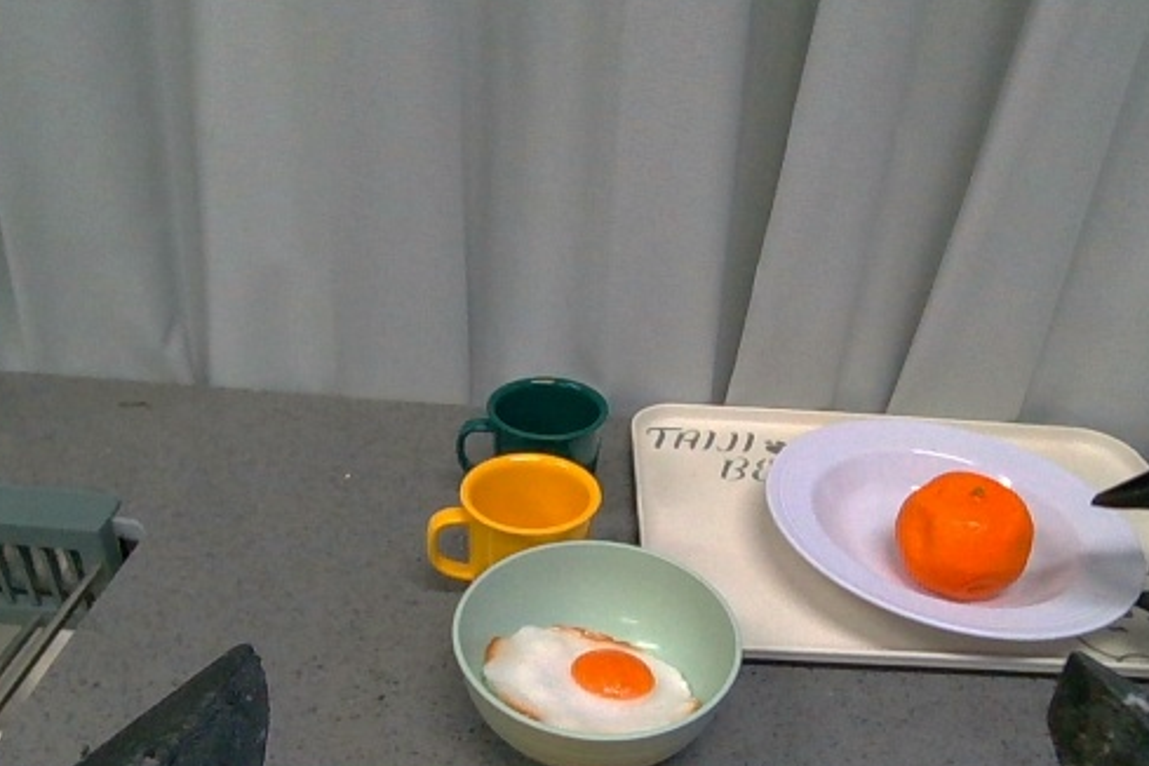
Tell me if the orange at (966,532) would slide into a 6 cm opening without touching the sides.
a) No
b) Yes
a
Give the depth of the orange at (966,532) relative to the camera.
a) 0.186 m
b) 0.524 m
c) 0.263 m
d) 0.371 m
b
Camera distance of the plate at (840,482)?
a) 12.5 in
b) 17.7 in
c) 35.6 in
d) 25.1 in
d
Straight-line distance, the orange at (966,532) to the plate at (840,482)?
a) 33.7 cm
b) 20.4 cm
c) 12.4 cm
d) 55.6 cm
c
